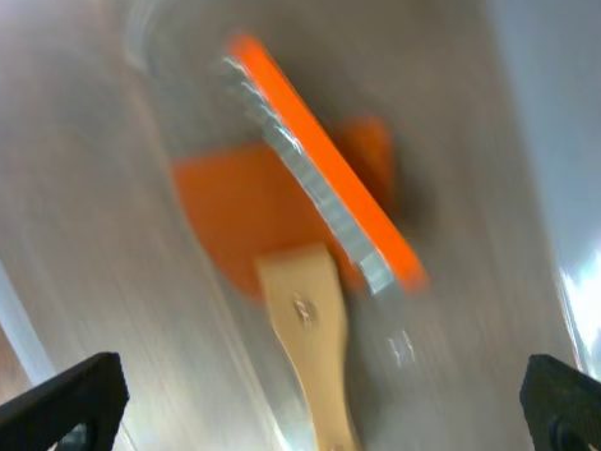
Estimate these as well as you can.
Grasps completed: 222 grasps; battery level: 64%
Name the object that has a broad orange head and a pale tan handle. A spatula
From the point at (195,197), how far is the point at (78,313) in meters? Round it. ~0.09 meters.
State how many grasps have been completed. 222 grasps have been completed.
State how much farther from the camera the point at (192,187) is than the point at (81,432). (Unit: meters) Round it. ~0.12 meters.
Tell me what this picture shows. A blurry close-up shows an orange-headed spatula with a wooden handle and a bright orange strip with a silvery edge on a greyish surface, with black gripper tips at the lower corners.
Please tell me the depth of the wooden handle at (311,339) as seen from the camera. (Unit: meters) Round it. ~0.19 meters.
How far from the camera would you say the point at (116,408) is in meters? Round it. ~0.09 meters.
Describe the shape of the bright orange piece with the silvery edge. It is long, straight and narrow, like a strip.
